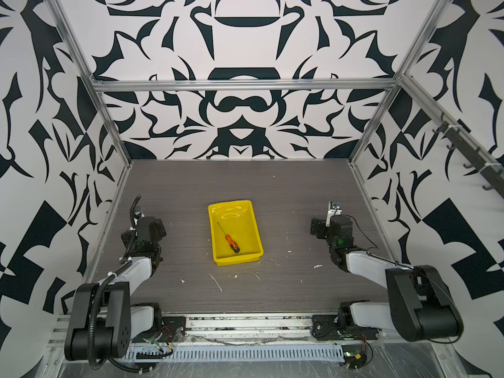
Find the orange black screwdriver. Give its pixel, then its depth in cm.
(233, 246), 91.0 cm
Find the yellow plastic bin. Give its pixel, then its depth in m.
(236, 238), 0.946 m
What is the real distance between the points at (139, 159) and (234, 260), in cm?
77.5
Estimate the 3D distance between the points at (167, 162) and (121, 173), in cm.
24.4
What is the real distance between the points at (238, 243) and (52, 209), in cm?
64.2
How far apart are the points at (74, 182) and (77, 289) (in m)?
0.549
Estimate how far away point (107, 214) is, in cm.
109.4
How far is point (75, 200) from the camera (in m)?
0.884
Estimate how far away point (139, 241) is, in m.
0.701
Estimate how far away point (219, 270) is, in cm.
88.2
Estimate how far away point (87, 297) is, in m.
0.443
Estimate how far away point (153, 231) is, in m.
0.720
